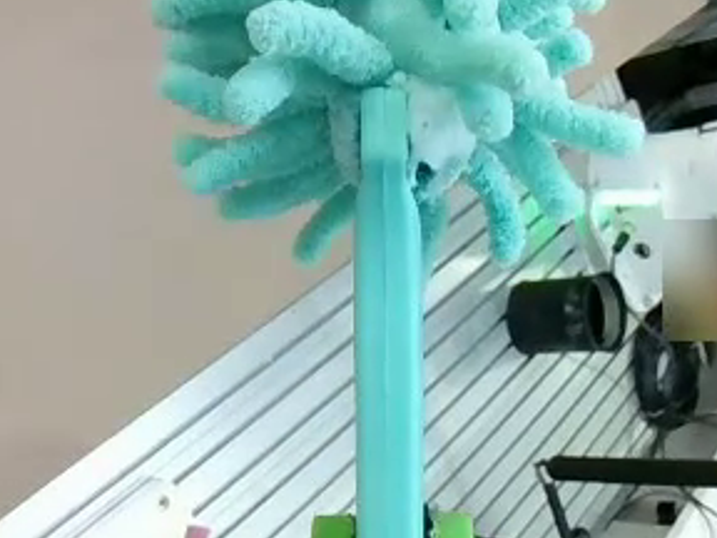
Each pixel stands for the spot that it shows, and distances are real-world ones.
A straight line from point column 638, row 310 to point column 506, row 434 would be 0.291 metres long.
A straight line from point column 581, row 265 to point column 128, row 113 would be 0.680 metres long.
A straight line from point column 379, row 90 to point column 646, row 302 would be 1.022 metres long.
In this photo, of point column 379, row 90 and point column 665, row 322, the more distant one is point column 665, row 322.
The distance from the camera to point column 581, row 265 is 1.038 metres.
